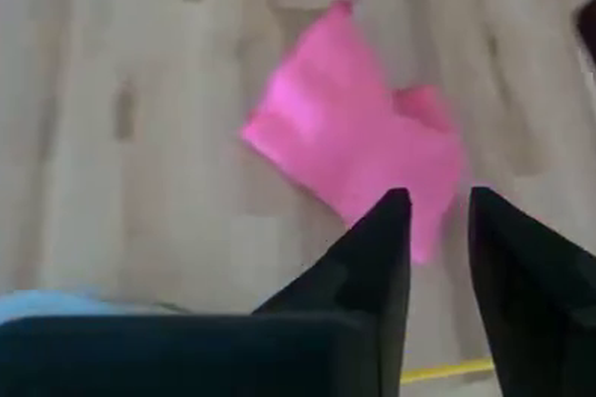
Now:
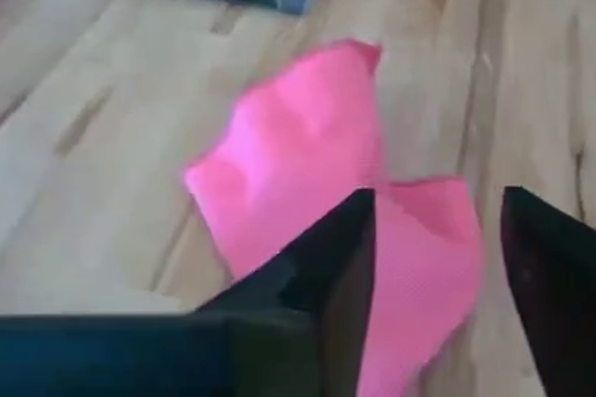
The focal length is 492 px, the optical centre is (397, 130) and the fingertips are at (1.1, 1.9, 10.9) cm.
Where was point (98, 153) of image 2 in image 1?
[156, 130]
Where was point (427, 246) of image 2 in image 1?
[428, 138]
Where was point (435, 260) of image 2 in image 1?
[435, 147]
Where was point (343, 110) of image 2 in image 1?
[357, 63]
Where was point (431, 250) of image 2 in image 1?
[431, 140]
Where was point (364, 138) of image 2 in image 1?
[377, 77]
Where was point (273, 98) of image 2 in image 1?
[303, 65]
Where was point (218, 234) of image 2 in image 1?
[287, 168]
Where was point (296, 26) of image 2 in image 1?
out of view
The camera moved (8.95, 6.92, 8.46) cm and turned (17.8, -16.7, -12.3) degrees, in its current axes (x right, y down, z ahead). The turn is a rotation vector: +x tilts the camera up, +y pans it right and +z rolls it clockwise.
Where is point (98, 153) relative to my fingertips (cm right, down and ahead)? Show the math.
In image 1: (156, 130)
Lens distortion: small
Corrected for the turn = (156, 130) rotated by (-17.8, 16.7, 12.3) degrees = (300, 246)
Parallax in x = 300 - 98 = 202 px
Pixels from centre = 300 - 397 = -97 px
Depth = (focal length * move right - pixels from centre * move ahead) / parallax = (492 * 8.95 - (-97) * 8.46) / 202 = (4403.4 - (-820.62)) / 202 = 5224.02 / 202 = 25.9 cm
Right of the camera = (x - centre x) * depth / focal length = (98 - 397) * 25.9 / 492 = -15.7 cm
Down from the camera = (y - centre y) * depth / focal length = (153 - 130) * 25.9 / 492 = 1.2 cm
Offset = (right, down, depth) - fingertips = (-15.7, 1.2, 25.9) - (1.1, 1.9, 10.9) = (-16.8, -0.7, 15.0) cm
Is that point where the fingertips would close? no
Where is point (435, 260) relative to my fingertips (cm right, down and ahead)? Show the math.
In image 1: (435, 147)
Lens distortion: small
Corrected for the turn = (435, 147) rotated by (-17.8, 16.7, 12.3) degrees = (572, 340)
Parallax in x = 572 - 435 = 137 px
Pixels from centre = 572 - 397 = 175 px
Depth = (focal length * move right - pixels from centre * move ahead) / parallax = (492 * 8.95 - 175 * 8.46) / 137 = (4403.4 - 1480.5) / 137 = 2922.9 / 137 = 21.3 cm
Right of the camera = (x - centre x) * depth / focal length = (435 - 397) * 21.3 / 492 = 1.6 cm
Down from the camera = (y - centre y) * depth / focal length = (260 - 130) * 21.3 / 492 = 5.6 cm
Offset = (right, down, depth) - fingertips = (1.6, 5.6, 21.3) - (1.1, 1.9, 10.9) = (0.5, 3.7, 10.4) cm
Is that point where the fingertips would close? no
